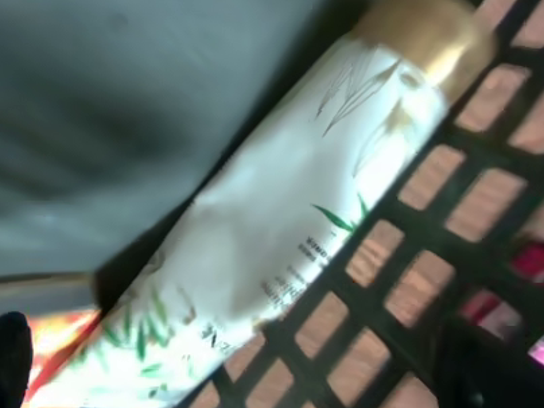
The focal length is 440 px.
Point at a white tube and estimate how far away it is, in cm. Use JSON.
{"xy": [291, 221], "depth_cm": 15.9}
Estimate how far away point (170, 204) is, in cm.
18.9
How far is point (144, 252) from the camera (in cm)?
19.3
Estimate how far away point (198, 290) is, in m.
0.168
